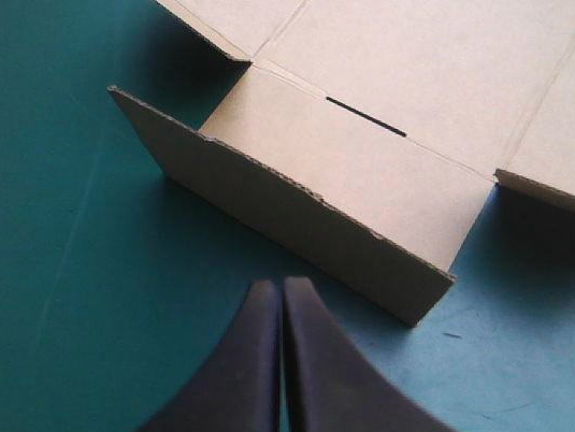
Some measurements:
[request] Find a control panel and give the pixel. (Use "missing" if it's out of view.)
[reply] missing
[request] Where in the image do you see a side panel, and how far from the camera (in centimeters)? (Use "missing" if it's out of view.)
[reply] (x=342, y=163), 33.2 cm
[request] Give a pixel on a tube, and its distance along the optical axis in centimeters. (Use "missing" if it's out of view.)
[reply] missing
